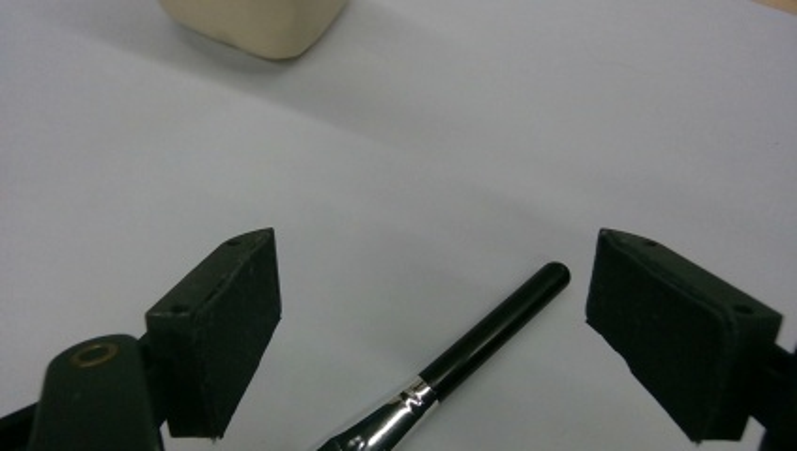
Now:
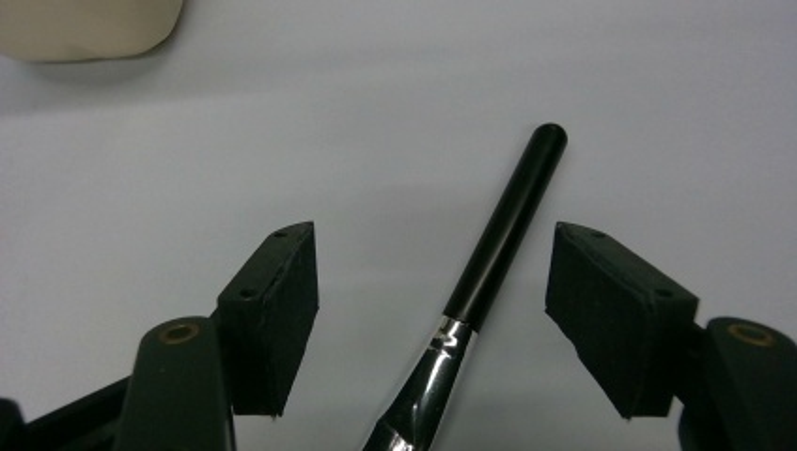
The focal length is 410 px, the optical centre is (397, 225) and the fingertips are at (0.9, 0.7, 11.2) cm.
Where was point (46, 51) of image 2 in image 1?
[199, 25]
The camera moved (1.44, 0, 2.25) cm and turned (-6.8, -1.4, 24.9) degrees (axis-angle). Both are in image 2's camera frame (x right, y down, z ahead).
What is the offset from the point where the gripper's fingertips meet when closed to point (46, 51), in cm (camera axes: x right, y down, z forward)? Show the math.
In image 1: (199, 25)
Lens distortion: small
With the camera's turn undone = (199, 25) rotated by (6.8, 1.4, -24.9) degrees = (122, 73)
Disparity in x = 122 - 46 = 76 px
Pixels from centre = 122 - 397 = -275 px
Depth = (focal length · move right - pixels from centre · move ahead) / disparity = (410 · 1.44 - (-275) · 2.25) / 76 = (590.4 - (-618.75)) / 76 = 1209.15 / 76 = 15.9 cm
Right of the camera ≈ -13.8 cm
Down from the camera ≈ -6.8 cm
Offset = (right, down, depth) - fingertips = (-13.8, -6.8, 15.9) - (0.9, 0.7, 11.2) = (-14.7, -7.5, 4.7) cm
Would the fingertips close on that exact spot? no
